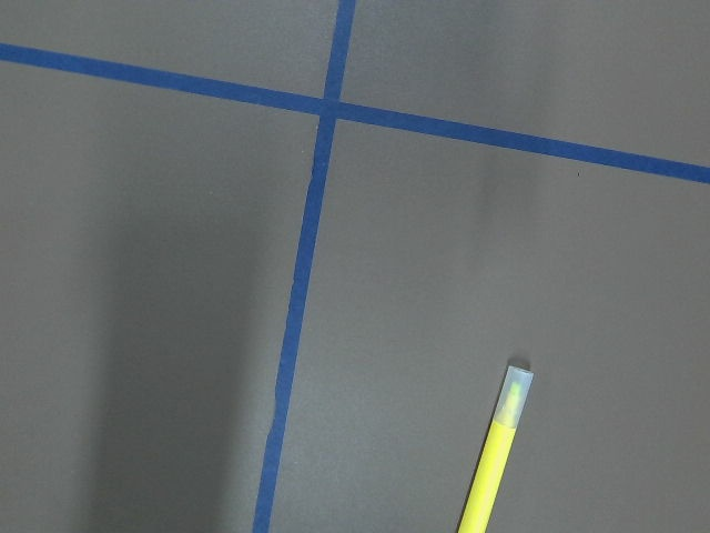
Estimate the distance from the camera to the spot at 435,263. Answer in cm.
32.1 cm
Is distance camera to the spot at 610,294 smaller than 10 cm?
nope
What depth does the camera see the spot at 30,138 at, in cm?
30.9 cm
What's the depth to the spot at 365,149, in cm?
31.6 cm
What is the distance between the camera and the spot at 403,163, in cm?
31.7 cm
